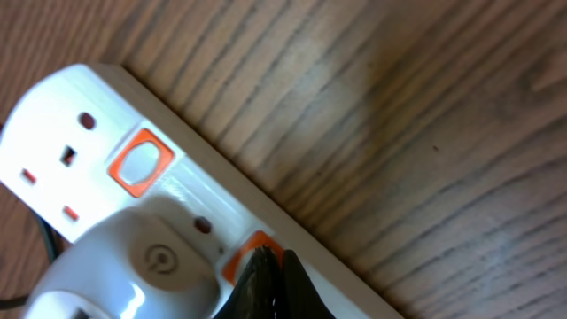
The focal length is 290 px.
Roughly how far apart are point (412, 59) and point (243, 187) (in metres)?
0.07

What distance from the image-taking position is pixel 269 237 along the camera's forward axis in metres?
0.10

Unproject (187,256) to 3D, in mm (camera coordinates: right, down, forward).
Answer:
(-29, 30, 88)

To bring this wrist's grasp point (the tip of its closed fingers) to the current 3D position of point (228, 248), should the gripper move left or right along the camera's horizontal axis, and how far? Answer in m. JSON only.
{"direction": "left", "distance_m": 0.019}

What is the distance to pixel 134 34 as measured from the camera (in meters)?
0.11

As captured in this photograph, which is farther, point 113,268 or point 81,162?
point 81,162

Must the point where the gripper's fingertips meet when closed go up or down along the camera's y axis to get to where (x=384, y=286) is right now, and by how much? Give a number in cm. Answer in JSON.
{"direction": "down", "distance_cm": 1.9}

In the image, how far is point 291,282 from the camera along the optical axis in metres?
0.07

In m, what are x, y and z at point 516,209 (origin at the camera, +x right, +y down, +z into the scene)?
(0.082, 0.018, 0.099)

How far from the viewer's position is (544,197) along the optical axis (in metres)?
0.10

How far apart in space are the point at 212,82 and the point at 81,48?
6.2 cm

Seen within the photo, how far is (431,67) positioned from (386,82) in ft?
0.05

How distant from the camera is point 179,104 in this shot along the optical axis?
118mm

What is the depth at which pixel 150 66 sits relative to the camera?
116 millimetres

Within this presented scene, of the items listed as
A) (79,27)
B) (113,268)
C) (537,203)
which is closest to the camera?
(113,268)

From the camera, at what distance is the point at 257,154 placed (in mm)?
116

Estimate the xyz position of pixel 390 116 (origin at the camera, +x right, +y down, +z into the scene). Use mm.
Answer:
(38, -15, 100)

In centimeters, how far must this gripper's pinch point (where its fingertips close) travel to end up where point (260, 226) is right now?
1.5

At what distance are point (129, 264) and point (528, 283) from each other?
0.443 ft

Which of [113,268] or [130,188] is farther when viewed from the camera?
[130,188]

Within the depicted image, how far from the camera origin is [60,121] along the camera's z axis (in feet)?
0.34

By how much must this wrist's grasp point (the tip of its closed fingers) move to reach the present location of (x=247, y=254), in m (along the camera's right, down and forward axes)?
(-0.012, 0.000, 0.008)

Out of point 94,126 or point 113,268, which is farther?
point 94,126

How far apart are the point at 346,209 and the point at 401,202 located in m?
0.02

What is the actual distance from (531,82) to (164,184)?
4.88 inches

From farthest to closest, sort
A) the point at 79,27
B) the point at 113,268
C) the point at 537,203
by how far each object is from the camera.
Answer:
the point at 79,27 > the point at 537,203 > the point at 113,268

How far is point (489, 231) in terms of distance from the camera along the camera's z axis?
103mm
